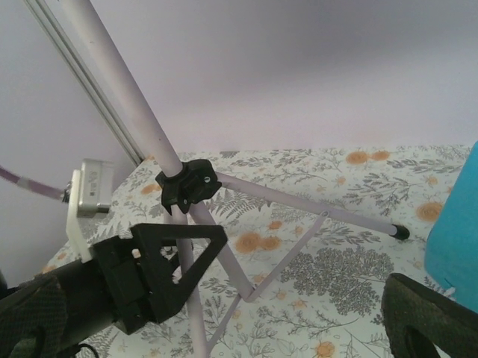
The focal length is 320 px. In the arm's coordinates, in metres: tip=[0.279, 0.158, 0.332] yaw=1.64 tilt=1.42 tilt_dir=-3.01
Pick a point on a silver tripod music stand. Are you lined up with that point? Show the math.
Silver tripod music stand: at (133, 110)
Spot straight below the gripper: below the picture
Gap right in the picture ≈ -0.076 m
Gap up in the picture ≈ 0.181 m
Picture right, in the arm's axes = (cos(yaw), sin(yaw)) = (cos(1.64), sin(1.64)) = (-0.069, 0.998)
Picture up, in the arm's axes = (-sin(yaw), cos(yaw)) = (-0.998, -0.069)
Move = gap right × picture right + gap up × picture up = -0.076 × (-0.069, 0.998) + 0.181 × (-0.998, -0.069) = (-0.175, -0.088) m
New position = tip + move = (0.279, 0.158) + (-0.175, -0.088) = (0.104, 0.070) m
Length of the move = √((-0.175)² + (-0.088)²) = 0.196 m
Lined up (within 0.02 m)? 0.196 ≥ 0.02, so no
